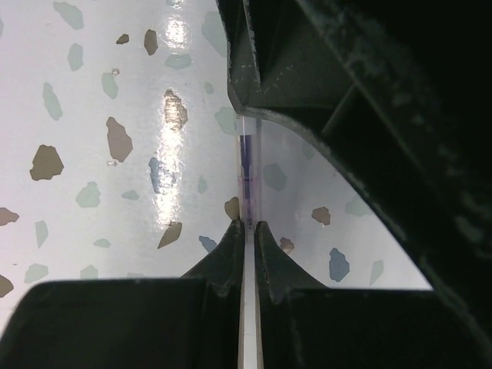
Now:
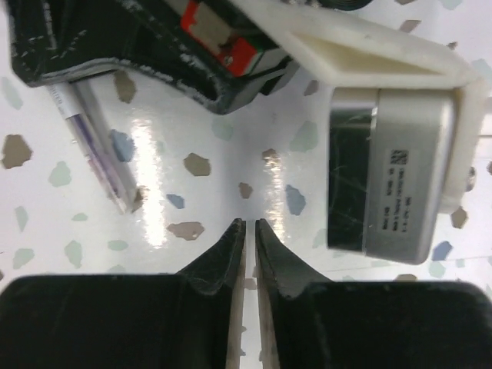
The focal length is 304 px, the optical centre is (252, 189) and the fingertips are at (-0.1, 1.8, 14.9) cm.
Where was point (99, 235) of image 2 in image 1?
[119, 264]
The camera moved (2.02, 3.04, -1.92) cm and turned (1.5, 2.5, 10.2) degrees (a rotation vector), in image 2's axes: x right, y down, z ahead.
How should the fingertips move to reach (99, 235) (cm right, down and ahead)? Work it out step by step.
Same point in image 1: (119, 264)
Lens distortion: small
Corrected for the turn = (119, 264) rotated by (-1.5, -2.5, -10.2) degrees = (118, 298)
Disparity in y = 298 − 235 = 63 px
Pixels from centre = 298 − 189 = 109 px
Depth = (focal length × move down − pixels from centre × move ahead) / disparity = (304 × 3.04 − 109 × (-1.92)) / 63 = (924.16 − (-209.28)) / 63 = 1133.44 / 63 = 18.0 cm
Right of the camera = (x − centre x) × depth / focal length = (99 − 252) × 18.0 / 304 = -9.1 cm
Down from the camera = (y − centre y) × depth / focal length = (235 − 189) × 18.0 / 304 = 2.7 cm
Offset = (right, down, depth) − fingertips = (-9.1, 2.7, 18.0) − (-0.1, 1.8, 14.9) = (-9.0, 0.9, 3.1) cm
Between the fingers? no
